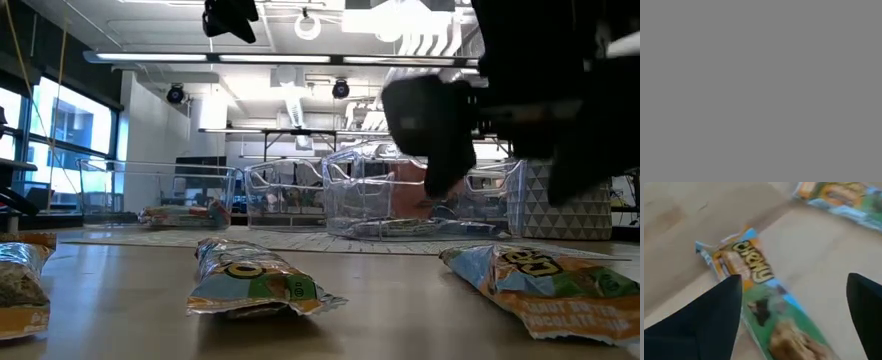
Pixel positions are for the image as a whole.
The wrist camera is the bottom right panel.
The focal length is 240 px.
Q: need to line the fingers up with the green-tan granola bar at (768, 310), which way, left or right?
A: The answer is left.
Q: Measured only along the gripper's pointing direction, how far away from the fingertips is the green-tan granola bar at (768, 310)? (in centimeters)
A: 1.0 cm forward.
